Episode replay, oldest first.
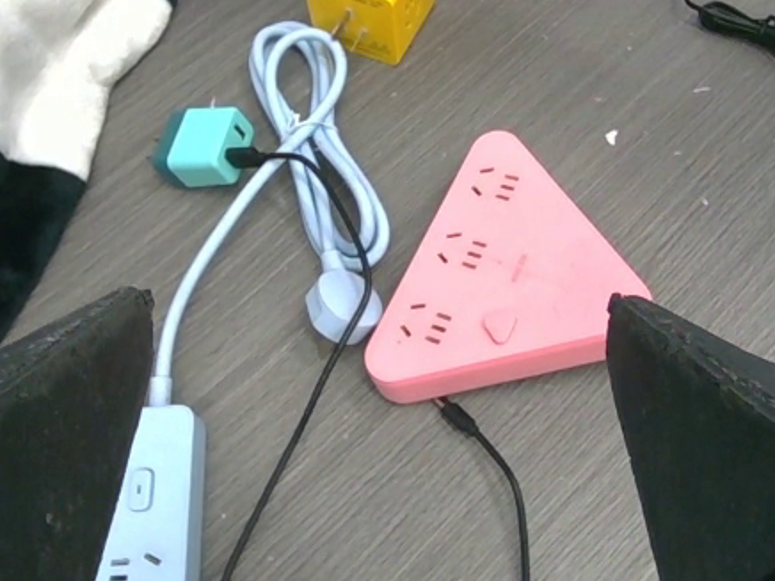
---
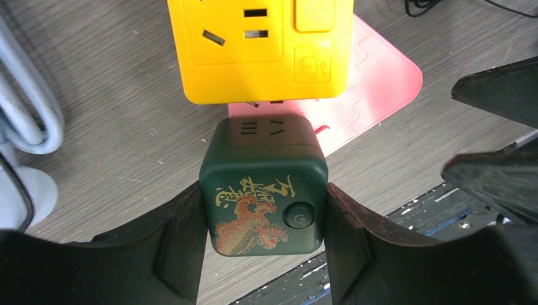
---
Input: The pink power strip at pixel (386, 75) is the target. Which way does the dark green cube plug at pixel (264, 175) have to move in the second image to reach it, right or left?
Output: right
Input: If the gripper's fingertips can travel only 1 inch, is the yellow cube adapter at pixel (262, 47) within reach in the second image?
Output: no
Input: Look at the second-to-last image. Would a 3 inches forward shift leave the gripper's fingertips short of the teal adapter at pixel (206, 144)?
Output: yes
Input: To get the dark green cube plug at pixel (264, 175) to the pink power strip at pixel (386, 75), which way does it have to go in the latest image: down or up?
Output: up
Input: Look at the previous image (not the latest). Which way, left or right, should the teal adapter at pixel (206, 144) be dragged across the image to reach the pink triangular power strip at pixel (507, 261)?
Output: right
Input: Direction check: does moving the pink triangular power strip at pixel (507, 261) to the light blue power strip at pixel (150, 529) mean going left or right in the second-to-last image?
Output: left
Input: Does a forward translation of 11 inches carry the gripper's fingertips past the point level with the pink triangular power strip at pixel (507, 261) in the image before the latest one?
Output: yes
